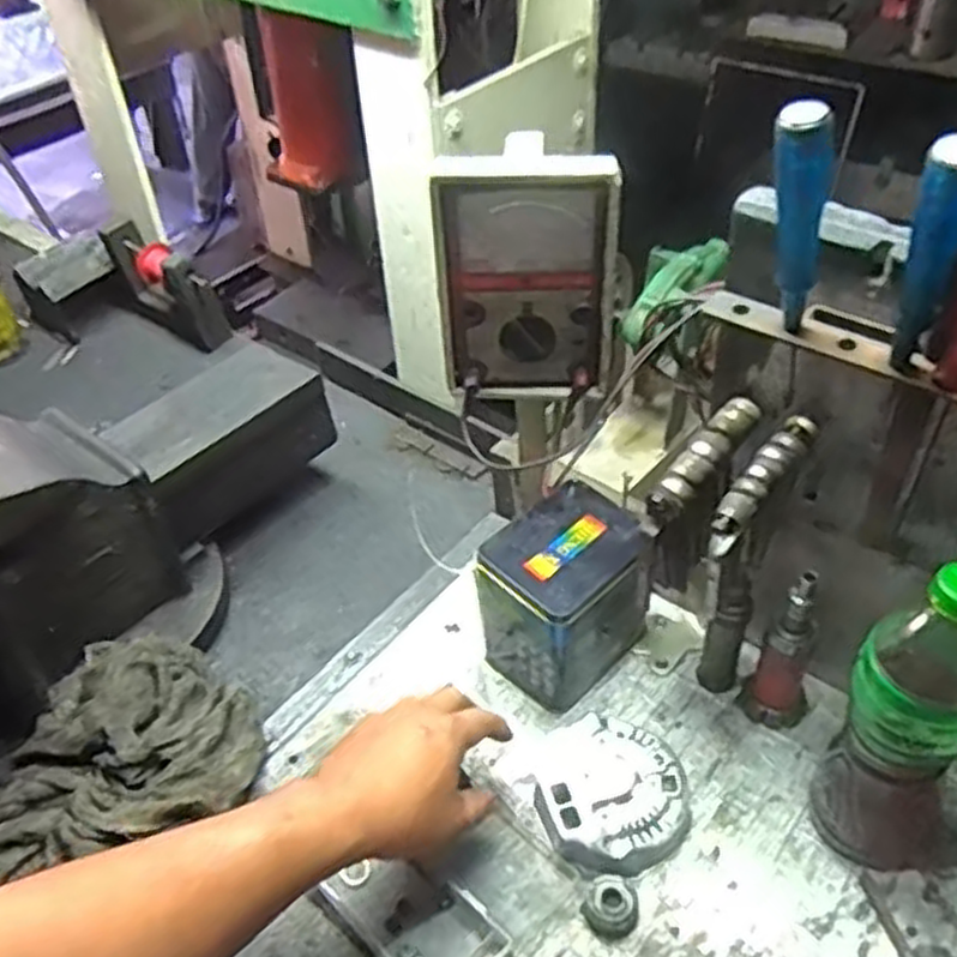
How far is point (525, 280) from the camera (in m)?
0.611
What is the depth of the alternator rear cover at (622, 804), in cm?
68.7
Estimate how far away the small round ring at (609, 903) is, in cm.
63.5
